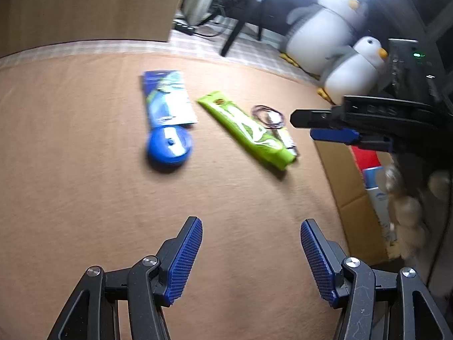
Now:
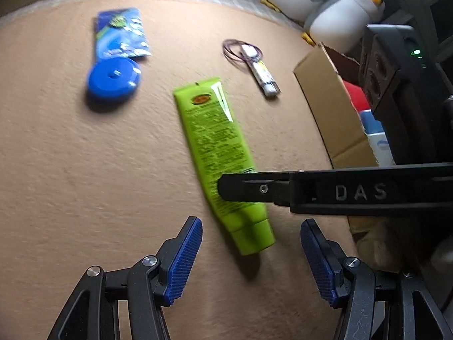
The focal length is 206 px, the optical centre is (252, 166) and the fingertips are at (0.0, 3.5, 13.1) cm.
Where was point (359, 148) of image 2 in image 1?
[360, 201]
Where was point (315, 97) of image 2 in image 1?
[327, 157]
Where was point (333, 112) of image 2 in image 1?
[341, 169]
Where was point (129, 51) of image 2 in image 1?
[179, 118]
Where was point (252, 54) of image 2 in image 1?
[277, 121]
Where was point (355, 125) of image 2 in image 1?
[357, 183]
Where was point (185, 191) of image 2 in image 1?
[229, 236]
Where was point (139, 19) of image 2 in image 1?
[182, 84]
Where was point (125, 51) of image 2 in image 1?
[175, 118]
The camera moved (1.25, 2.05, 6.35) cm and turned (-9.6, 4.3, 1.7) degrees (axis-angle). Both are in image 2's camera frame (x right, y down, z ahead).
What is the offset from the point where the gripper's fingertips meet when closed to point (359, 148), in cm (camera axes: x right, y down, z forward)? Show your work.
Same point in image 1: (360, 201)
Lens distortion: too large to triangulate
Depth by eye: about 20.9 cm
Right of the camera: about 12.1 cm
Down from the camera: about -2.1 cm
From the fingertips = (right, down, depth) - fingertips = (12.1, -2.1, 20.9) - (0.0, 3.5, 13.1) = (12.1, -5.6, 7.8) cm
Between the fingers? no
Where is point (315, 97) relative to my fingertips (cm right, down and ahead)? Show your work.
Same point in image 1: (327, 157)
Lens distortion: too large to triangulate
Depth by eye: about 25.9 cm
Right of the camera: about 8.6 cm
Down from the camera: about -9.5 cm
From the fingertips = (right, down, depth) - fingertips = (8.6, -9.5, 25.9) - (0.0, 3.5, 13.1) = (8.6, -13.0, 12.8) cm
Between the fingers? no
